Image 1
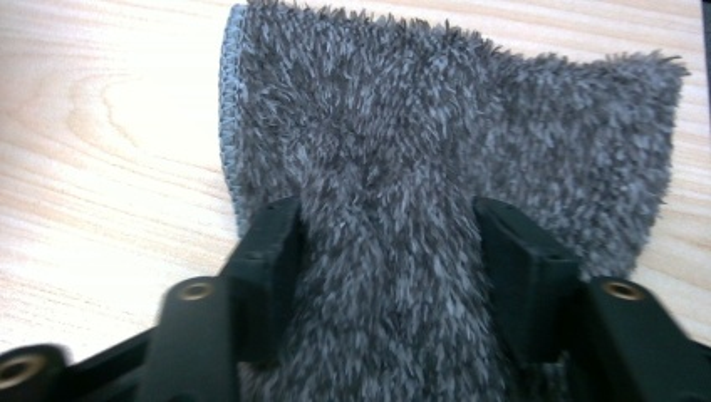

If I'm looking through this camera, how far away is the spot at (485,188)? From the lens, the spot at (485,188) is about 9.8cm away.
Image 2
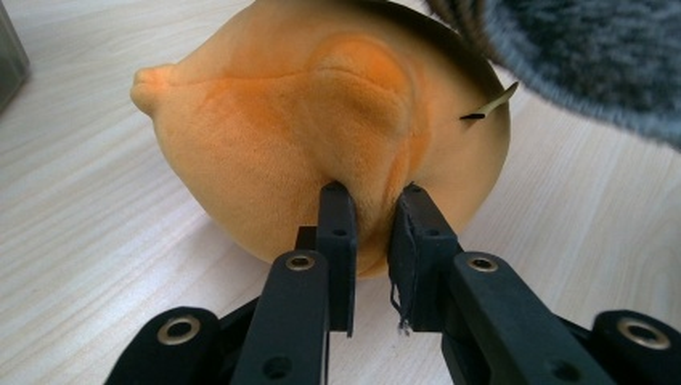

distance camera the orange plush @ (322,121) In this image, the depth of the orange plush @ (322,121) is roughly 9.1cm.
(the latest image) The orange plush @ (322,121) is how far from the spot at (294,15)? A straight line from the spot at (294,15) to the orange plush @ (322,121) would be 3.2cm long.
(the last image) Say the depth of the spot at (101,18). The camera sees the spot at (101,18) at a depth of 26.6cm.
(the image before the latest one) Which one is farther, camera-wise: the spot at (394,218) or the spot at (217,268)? Between the spot at (217,268) and the spot at (394,218), the one that lies farther from the camera is the spot at (217,268).
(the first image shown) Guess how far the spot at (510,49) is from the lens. The spot at (510,49) is at a depth of 14.0cm.
